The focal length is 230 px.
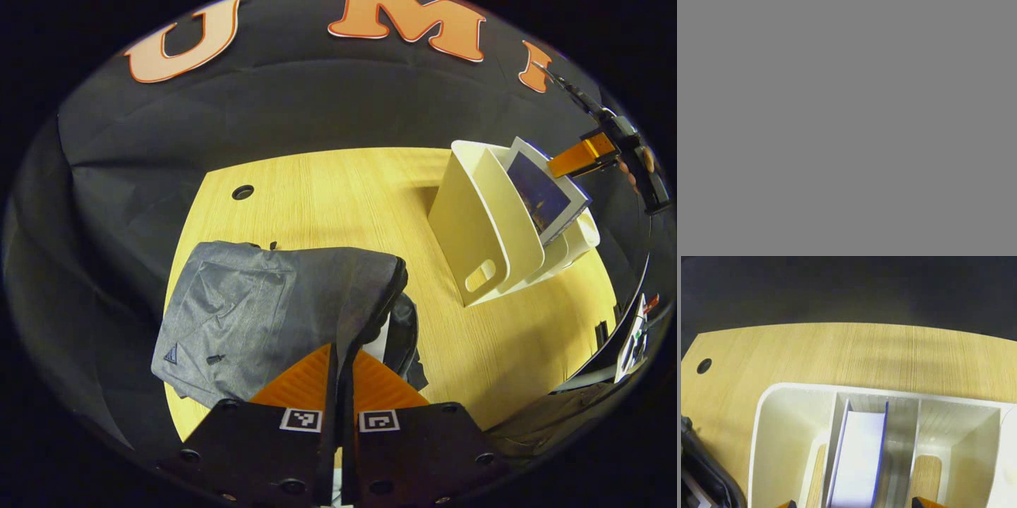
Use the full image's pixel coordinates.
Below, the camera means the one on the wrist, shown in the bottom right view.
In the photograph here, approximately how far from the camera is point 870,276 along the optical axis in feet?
1.141

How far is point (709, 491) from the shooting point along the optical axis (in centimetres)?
32.2

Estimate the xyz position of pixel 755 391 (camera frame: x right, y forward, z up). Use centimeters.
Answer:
(-19.8, 45.3, -1.9)

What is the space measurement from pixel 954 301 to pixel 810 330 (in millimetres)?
325

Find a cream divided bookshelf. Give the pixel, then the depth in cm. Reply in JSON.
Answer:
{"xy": [794, 436], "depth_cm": 29.6}

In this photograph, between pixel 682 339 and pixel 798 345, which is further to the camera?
pixel 682 339

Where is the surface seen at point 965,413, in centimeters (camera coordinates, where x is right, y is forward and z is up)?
(11.4, 19.8, -3.1)

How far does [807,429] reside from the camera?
0.320m

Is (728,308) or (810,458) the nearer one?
(810,458)

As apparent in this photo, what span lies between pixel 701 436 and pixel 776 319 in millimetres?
362

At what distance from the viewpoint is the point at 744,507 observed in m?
0.314

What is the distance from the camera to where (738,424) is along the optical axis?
0.417 metres

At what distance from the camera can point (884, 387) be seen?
1.315ft

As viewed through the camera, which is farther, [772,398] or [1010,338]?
[1010,338]

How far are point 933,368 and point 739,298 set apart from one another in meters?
0.442

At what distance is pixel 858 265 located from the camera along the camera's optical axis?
1.073 ft

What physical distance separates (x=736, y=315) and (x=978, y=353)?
57.1 centimetres

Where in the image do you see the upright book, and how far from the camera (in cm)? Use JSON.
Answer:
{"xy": [850, 486], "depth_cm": 11.4}

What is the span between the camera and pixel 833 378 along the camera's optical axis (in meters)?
0.431
